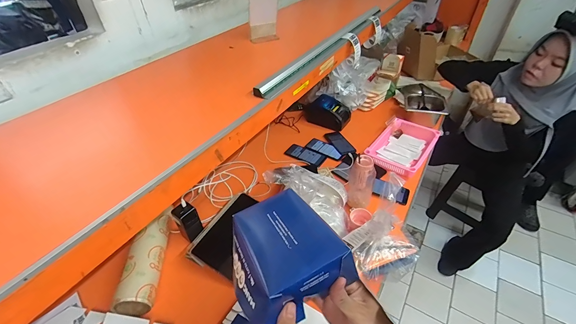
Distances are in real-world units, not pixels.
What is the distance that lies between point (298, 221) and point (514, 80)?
132.1cm

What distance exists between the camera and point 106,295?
719 millimetres

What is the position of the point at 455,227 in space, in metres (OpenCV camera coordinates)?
(1.103, 0.434, 1.796)

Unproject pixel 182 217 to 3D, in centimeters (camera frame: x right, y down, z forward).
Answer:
(-30.1, 15.6, 77.6)

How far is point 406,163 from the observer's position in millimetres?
1071

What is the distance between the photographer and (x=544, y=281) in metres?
1.55

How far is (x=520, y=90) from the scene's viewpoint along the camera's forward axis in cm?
118.8

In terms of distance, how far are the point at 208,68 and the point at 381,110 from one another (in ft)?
2.80

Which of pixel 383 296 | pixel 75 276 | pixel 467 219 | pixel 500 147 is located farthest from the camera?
pixel 467 219

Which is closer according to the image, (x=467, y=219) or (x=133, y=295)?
(x=133, y=295)

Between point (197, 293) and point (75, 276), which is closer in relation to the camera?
point (75, 276)

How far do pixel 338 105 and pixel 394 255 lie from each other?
2.524ft

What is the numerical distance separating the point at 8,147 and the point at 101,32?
41.2 centimetres

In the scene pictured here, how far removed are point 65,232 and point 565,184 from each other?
116.01 inches

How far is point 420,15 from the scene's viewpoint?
7.151 feet

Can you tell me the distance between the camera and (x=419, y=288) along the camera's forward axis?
1.56 metres

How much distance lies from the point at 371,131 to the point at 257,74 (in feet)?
2.10

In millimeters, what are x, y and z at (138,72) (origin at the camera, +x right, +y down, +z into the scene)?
(-502, -300, 917)

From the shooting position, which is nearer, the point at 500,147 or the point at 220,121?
the point at 220,121

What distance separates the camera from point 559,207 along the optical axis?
1.92 meters

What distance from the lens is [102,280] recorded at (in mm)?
748

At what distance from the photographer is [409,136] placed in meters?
1.18

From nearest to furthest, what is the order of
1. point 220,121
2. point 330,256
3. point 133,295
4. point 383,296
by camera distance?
point 330,256 → point 133,295 → point 220,121 → point 383,296
